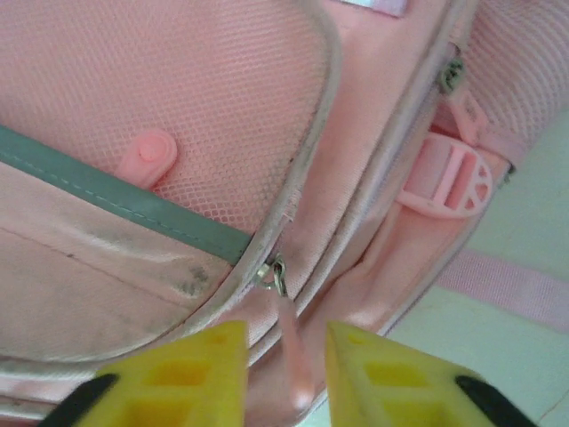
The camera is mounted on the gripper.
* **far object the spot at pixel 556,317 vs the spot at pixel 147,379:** spot at pixel 556,317
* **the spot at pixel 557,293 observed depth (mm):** 193
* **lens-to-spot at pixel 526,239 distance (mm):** 196
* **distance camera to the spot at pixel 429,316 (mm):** 197
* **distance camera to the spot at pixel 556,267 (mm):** 194
